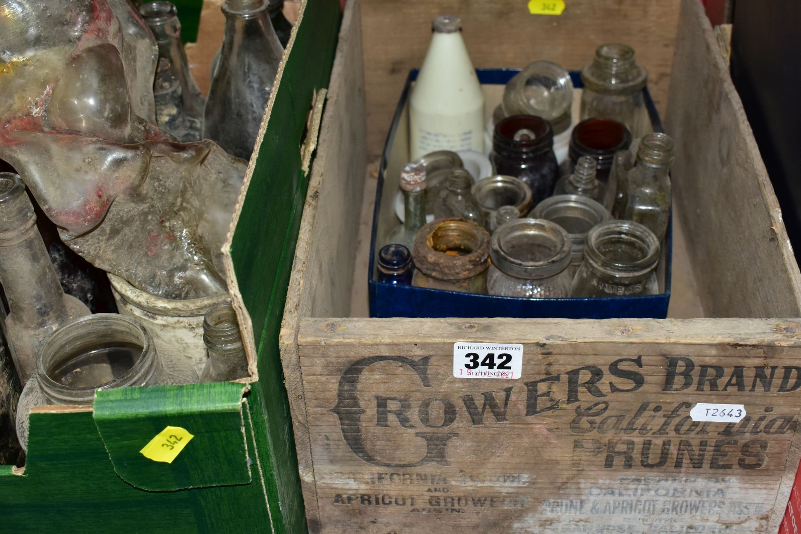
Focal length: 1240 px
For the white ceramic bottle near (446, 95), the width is 0.07 m.
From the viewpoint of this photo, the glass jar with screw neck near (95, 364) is 0.90 m away.
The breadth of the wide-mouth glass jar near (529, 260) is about 0.07 m.
